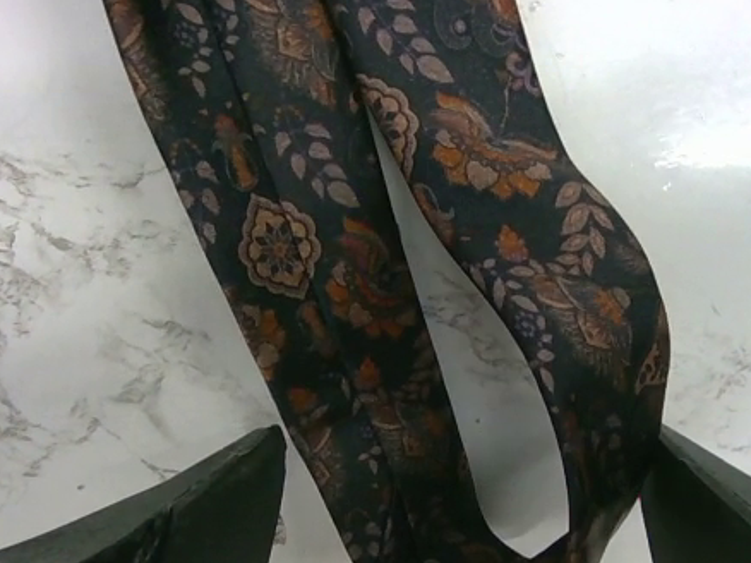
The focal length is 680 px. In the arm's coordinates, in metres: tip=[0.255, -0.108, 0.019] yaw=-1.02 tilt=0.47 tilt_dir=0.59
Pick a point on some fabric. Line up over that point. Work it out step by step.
Fabric: pixel (263, 48)
Going straight down, the gripper lands at: (459, 426)
Gap right in the image ≈ -0.036 m
Gap up in the image ≈ 0.079 m
Image right, in the arm's axes = (cos(yaw), sin(yaw)) = (cos(-1.02), sin(-1.02)) = (0.523, -0.852)
Image up, in the arm's axes = (-sin(yaw), cos(yaw)) = (0.852, 0.523)
Move = gap right × image right + gap up × image up = -0.036 × (0.523, -0.852) + 0.079 × (0.852, 0.523) = (0.048, 0.072) m
Goal = tip + move = (0.255, -0.108) + (0.048, 0.072) = (0.303, -0.036) m
Distance to move = √(0.048² + 0.072²) = 0.087 m
Already lined up (within 0.02 m)? 0.087 ≥ 0.02, so no
